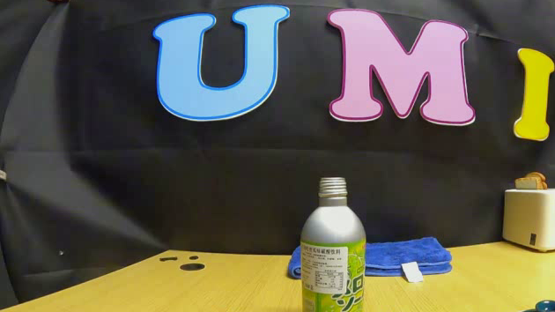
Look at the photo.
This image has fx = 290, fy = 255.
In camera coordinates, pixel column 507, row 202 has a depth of 56.9cm.
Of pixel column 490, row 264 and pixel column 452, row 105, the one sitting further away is pixel column 452, row 105.
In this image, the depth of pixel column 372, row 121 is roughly 61.6cm.
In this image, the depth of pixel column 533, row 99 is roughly 55.1cm.
